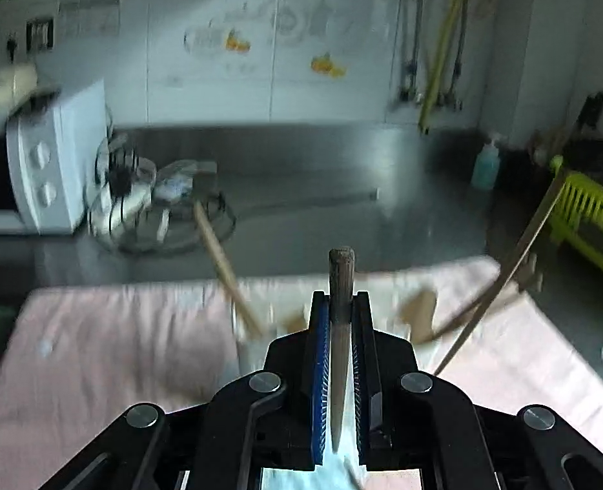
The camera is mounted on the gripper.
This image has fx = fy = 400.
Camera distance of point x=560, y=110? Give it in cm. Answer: 97.2 cm
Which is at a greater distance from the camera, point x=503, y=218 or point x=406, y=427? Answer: Point x=503, y=218
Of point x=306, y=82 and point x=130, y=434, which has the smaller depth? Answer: Point x=130, y=434
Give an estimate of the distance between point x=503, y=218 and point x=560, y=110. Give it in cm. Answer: 45.9 cm
